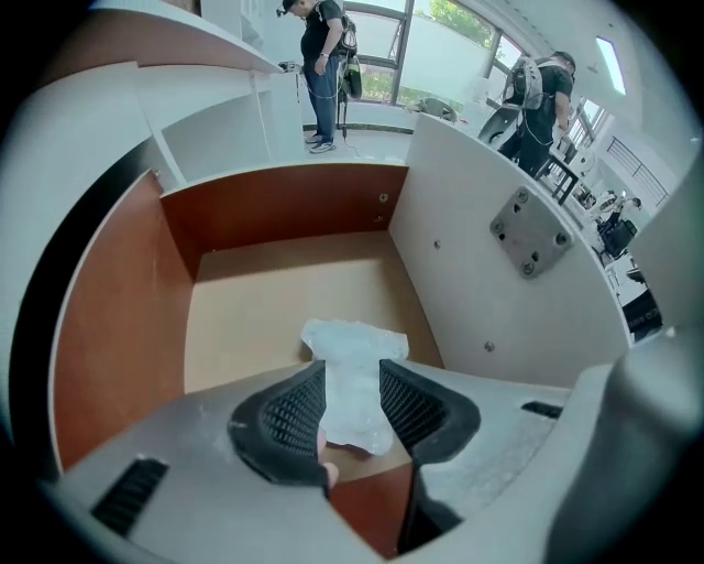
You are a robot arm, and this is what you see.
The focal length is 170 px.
- How far does the surface at (473,268) lie from the point of view of this shot (meters)? Digits only.
= 0.107
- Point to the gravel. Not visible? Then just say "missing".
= missing
- Where in the image do you see the drawer, and how far from the camera (in meters)? Not visible? Then just say "missing".
= (275,208), 0.170 metres
